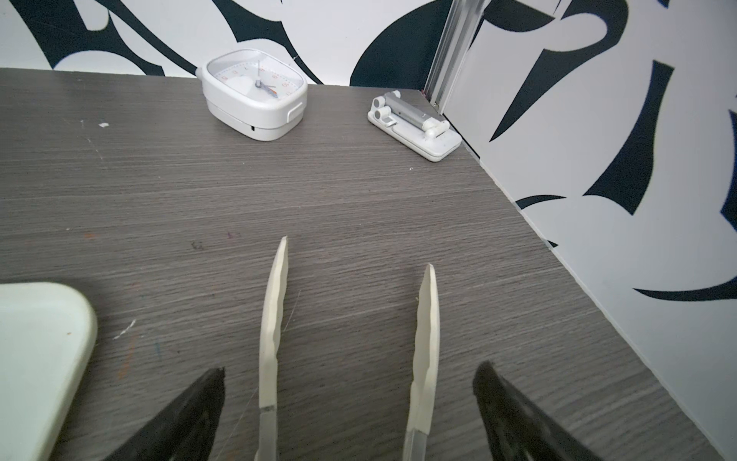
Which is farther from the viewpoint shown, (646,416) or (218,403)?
(646,416)

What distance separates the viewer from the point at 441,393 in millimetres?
150

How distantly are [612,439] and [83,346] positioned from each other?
292mm

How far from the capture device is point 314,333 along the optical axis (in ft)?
0.525

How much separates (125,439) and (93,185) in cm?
18.2

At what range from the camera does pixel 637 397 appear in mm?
167

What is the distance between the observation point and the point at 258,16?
1.097ft

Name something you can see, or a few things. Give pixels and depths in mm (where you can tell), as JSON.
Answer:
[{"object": "analog clock", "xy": [255, 100], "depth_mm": 250}, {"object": "white tray", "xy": [35, 359]}]

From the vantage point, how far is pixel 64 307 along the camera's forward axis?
0.465ft

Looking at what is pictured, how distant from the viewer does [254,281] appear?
0.572 feet

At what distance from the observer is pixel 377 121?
1.043 feet

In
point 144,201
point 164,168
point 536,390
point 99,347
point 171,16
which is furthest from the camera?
point 171,16

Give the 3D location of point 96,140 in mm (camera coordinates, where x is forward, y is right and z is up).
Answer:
(235, -233, 80)

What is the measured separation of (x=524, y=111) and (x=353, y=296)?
0.316 metres

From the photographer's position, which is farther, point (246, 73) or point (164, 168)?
point (246, 73)

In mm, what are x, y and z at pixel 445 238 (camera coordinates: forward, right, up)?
(227, 82, -5)

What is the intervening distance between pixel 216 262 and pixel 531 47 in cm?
40.1

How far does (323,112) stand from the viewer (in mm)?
327
